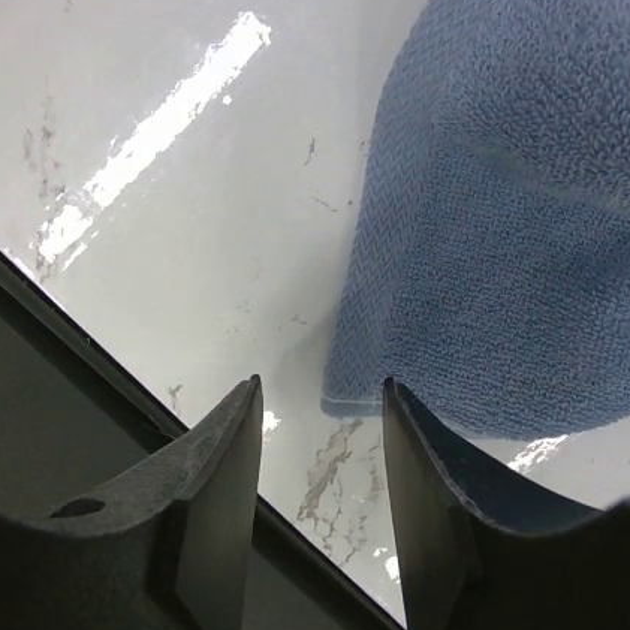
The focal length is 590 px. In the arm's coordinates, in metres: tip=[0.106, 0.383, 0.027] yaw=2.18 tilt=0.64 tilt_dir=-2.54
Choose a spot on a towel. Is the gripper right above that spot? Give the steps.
Towel: at (581, 250)
Going straight down, the gripper lands at: (320, 376)
Offset right in the image ≈ 0.065 m
Offset up in the image ≈ 0.037 m
Image right, in the arm's axes = (cos(yaw), sin(yaw)) = (cos(2.18), sin(2.18)) = (-0.572, 0.820)
Image up, in the arm's axes = (-sin(yaw), cos(yaw)) = (-0.820, -0.572)
Move = offset right × image right + offset up × image up = 0.065 × (-0.572, 0.820) + 0.037 × (-0.820, -0.572) = (-0.068, 0.032) m
New position = tip + move = (0.106, 0.383) + (-0.068, 0.032) = (0.038, 0.415) m
Length of the move = √((-0.068)² + 0.032²) = 0.075 m
Lined up (within 0.02 m)? 0.075 ≥ 0.02, so no
